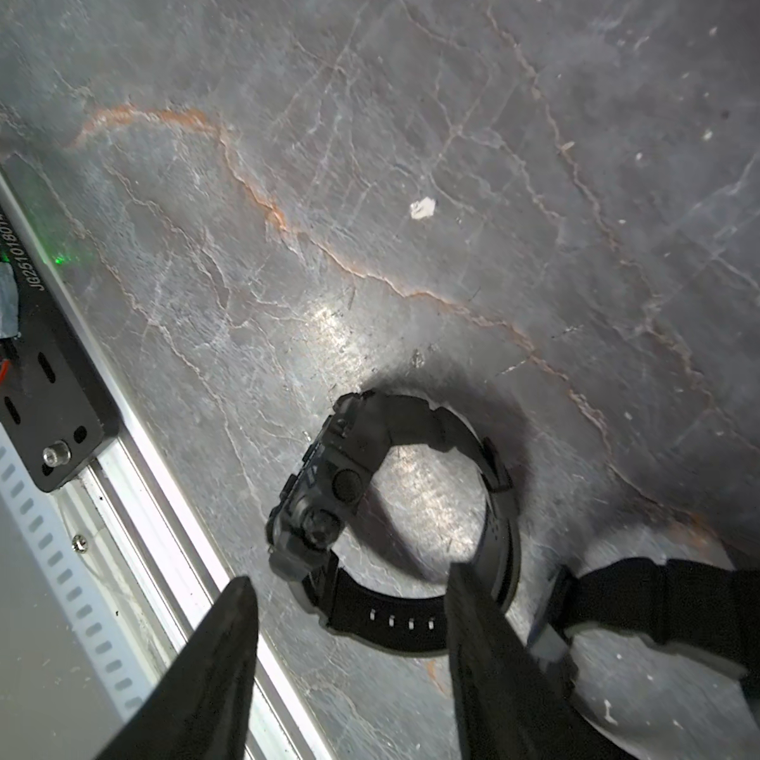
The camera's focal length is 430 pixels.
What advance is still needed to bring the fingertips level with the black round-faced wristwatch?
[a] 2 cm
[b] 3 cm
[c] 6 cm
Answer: b
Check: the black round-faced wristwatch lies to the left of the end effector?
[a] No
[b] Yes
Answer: a
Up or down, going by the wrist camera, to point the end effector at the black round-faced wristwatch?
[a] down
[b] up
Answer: a
